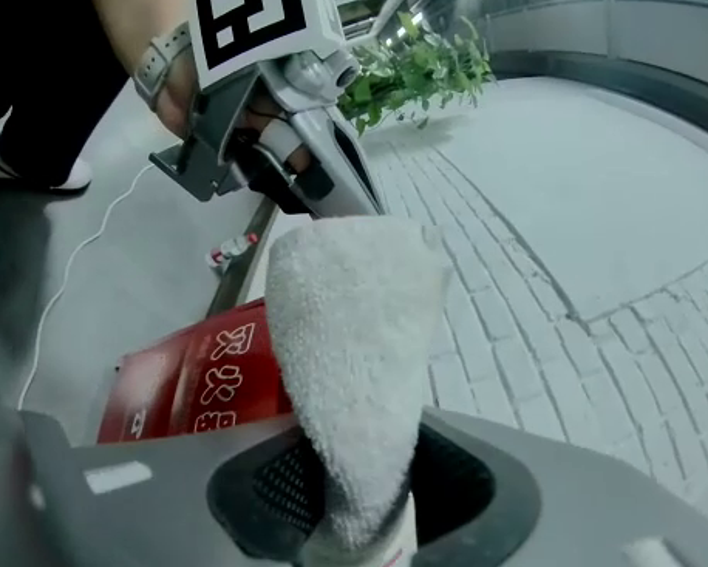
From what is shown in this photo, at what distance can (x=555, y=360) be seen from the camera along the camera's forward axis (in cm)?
30.6

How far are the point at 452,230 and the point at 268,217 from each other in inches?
34.78

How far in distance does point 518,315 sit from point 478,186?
1.694ft

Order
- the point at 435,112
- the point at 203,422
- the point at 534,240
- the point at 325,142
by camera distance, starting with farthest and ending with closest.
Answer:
the point at 435,112 > the point at 534,240 > the point at 203,422 > the point at 325,142

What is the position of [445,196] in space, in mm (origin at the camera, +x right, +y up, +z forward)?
(305, 296, 726)

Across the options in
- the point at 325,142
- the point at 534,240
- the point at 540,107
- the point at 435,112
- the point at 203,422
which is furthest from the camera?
the point at 435,112

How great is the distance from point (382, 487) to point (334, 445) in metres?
0.025

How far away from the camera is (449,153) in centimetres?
93.8

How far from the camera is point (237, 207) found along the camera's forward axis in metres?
1.133

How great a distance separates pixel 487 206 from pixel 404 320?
2.331 ft

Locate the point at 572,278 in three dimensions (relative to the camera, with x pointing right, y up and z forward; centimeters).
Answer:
(46.0, 1.3, 37.2)

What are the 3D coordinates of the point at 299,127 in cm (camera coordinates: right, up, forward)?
(-3.1, 8.4, 11.4)

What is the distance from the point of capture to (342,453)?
62 mm

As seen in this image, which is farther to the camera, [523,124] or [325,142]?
[523,124]

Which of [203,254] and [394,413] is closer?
[394,413]

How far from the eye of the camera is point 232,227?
1.061 metres

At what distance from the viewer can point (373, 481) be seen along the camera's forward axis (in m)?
0.062

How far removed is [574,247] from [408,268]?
60.4 cm

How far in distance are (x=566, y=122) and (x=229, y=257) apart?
176.6 centimetres

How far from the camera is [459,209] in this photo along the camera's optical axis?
0.658 metres

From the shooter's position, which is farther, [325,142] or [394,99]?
[394,99]

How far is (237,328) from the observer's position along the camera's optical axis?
316mm

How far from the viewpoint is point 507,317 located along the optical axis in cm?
39.7
